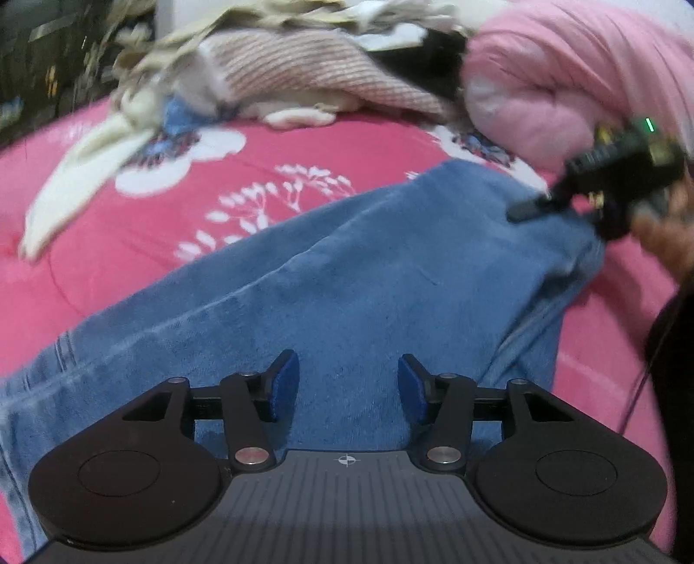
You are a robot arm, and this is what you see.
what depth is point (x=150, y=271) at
21.6 centimeters
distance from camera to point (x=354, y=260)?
20.5 centimeters
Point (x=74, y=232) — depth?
23.7 centimeters
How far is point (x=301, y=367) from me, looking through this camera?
15.6 centimeters
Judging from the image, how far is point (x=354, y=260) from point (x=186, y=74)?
40.3 centimeters
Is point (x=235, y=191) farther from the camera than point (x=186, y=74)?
nope
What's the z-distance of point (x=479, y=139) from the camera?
47.0 centimeters
